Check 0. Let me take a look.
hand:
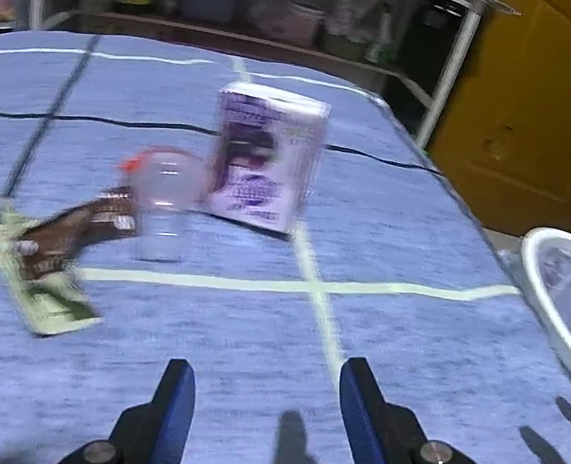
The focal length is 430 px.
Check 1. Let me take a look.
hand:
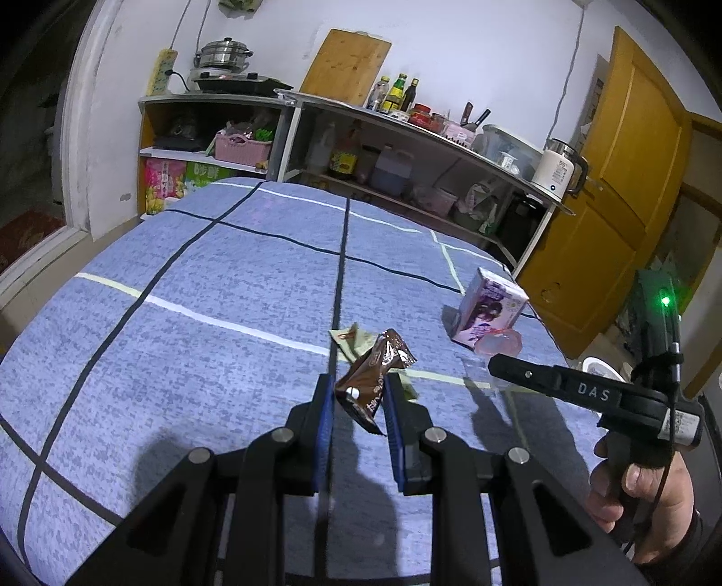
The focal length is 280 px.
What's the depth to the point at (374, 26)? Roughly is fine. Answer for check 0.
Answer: The depth is 1152 mm.
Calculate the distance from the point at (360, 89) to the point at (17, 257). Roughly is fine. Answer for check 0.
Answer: roughly 448 mm
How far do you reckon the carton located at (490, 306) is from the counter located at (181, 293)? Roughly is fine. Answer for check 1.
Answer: About 268 mm.
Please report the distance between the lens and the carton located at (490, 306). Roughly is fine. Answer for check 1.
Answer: 234 mm or so.
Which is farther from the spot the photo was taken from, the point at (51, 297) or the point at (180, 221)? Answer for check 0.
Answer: It would be the point at (180, 221).
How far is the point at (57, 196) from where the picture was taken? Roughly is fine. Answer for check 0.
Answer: The point at (57, 196) sits about 216 mm away.
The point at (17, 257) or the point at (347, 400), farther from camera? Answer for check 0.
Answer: Looks like the point at (17, 257).
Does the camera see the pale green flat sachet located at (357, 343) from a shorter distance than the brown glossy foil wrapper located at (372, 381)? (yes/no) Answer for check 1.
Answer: No
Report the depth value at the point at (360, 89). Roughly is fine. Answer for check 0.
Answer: Roughly 503 mm from the viewpoint.
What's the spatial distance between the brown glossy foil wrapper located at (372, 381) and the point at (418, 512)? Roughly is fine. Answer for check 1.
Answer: approx 87 mm
